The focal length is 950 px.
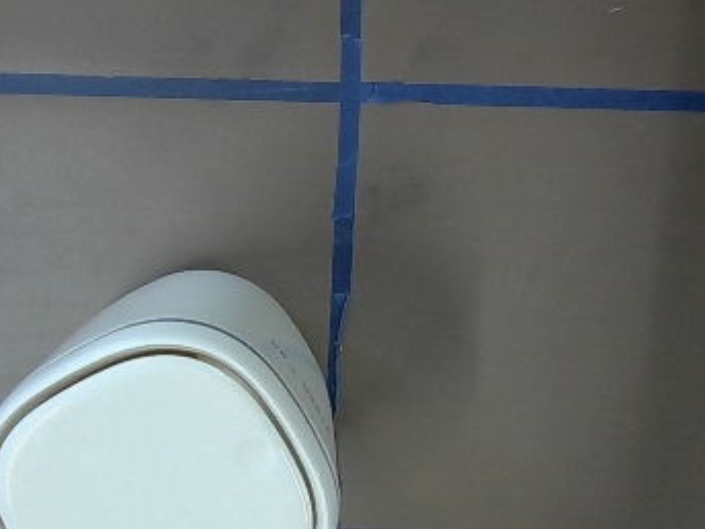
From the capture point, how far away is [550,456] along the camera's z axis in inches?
19.92

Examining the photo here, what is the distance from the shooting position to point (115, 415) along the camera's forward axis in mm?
352

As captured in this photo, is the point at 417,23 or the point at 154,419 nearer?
the point at 154,419

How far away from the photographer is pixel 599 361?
49.4cm

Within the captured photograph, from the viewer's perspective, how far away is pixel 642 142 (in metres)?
0.469

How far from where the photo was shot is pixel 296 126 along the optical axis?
46.5 cm

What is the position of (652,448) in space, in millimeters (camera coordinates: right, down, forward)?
(159, 97, 506)

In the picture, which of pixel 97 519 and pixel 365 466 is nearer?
pixel 97 519

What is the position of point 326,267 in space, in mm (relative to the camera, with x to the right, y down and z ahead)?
(-13, 2, 482)

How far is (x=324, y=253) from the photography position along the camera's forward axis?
1.574ft

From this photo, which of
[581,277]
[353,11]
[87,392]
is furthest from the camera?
[581,277]

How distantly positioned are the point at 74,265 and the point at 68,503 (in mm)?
154

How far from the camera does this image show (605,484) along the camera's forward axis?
510 mm

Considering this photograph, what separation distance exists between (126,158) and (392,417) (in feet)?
0.628

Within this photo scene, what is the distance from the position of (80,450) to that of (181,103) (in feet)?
0.604

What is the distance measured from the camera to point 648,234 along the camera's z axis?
47.9 cm

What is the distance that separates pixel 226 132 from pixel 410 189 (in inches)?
3.76

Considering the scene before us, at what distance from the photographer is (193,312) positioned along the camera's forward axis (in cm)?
37.8

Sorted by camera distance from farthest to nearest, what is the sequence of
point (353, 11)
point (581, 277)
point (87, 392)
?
point (581, 277), point (353, 11), point (87, 392)

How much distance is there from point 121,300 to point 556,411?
0.231 metres

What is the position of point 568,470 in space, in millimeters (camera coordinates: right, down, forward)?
(115, 110, 508)

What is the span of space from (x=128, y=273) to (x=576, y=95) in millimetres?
240

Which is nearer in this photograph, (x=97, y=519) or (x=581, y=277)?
(x=97, y=519)
